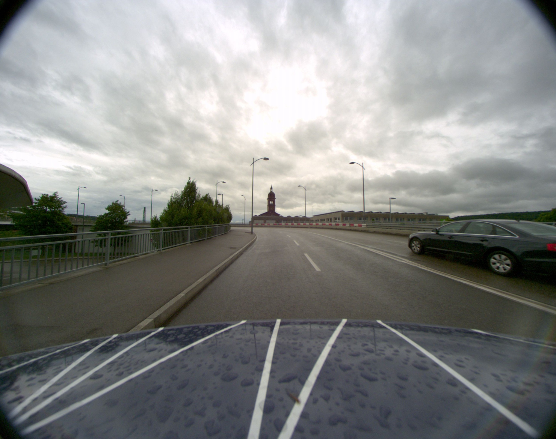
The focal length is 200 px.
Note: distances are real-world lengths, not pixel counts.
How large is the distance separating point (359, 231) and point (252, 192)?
13850 mm

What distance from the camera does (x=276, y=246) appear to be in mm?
12274

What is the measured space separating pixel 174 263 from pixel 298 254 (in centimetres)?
520

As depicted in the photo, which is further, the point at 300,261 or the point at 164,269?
the point at 300,261

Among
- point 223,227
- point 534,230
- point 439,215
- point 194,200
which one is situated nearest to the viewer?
point 534,230

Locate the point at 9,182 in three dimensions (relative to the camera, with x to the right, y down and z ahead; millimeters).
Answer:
(-13350, -1946, 9672)

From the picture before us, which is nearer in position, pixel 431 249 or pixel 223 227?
pixel 431 249

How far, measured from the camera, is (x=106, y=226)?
3851 cm

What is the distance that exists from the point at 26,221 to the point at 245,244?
4652cm

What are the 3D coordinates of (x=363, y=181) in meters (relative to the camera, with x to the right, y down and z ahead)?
(10.63, -5.05, 24.52)

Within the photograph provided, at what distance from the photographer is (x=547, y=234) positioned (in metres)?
4.27

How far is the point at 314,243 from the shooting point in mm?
12983

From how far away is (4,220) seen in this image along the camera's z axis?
138 ft

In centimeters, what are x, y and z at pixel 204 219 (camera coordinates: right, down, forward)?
(-478, -14, 1248)

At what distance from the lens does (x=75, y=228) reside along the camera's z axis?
42118 millimetres

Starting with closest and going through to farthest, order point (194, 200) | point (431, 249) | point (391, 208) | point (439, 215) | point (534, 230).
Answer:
point (534, 230), point (431, 249), point (194, 200), point (391, 208), point (439, 215)

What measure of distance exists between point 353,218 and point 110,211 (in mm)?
62658

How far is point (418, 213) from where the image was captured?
73.2 m

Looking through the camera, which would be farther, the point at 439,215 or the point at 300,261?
the point at 439,215

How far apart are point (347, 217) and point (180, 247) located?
6384 cm

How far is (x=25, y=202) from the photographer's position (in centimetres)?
1659

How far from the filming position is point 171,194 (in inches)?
491

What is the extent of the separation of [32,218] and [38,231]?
14.3ft
